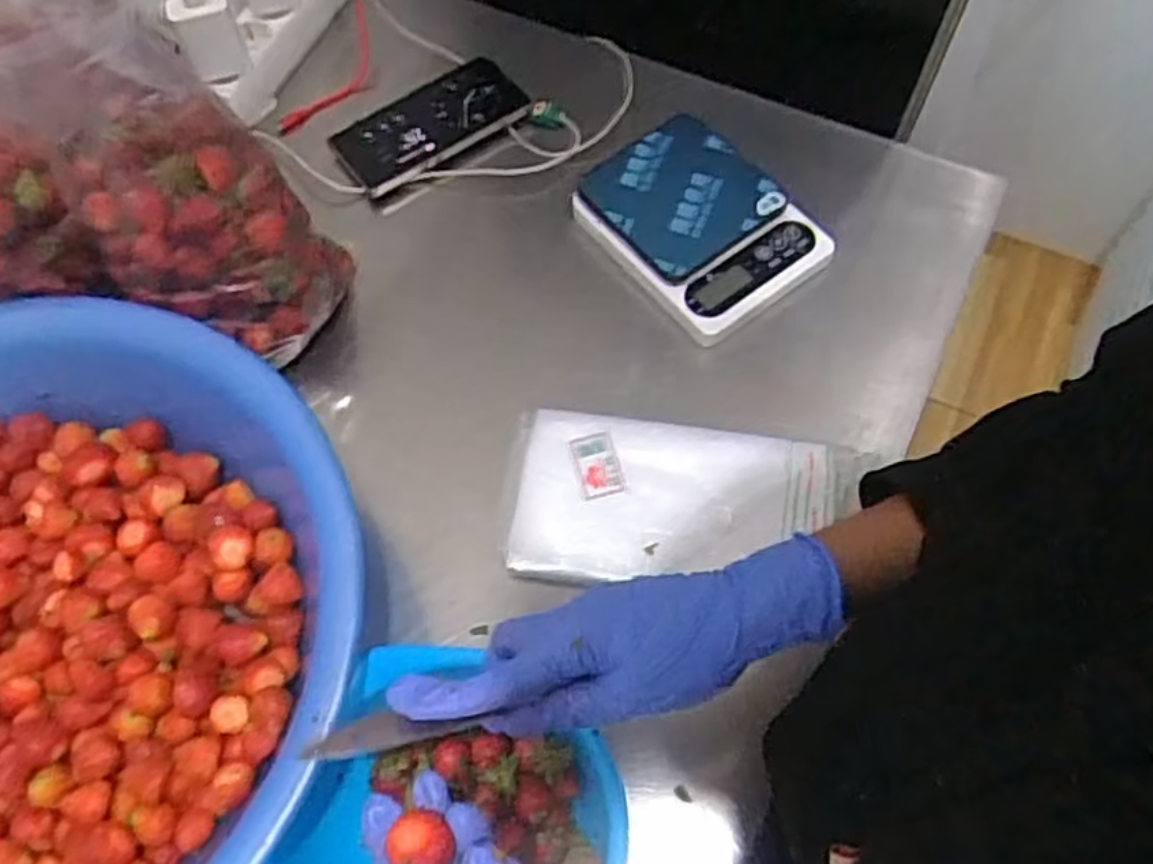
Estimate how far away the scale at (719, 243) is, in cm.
72.7
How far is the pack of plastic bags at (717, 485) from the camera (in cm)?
62.5
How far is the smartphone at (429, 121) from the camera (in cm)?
79.0
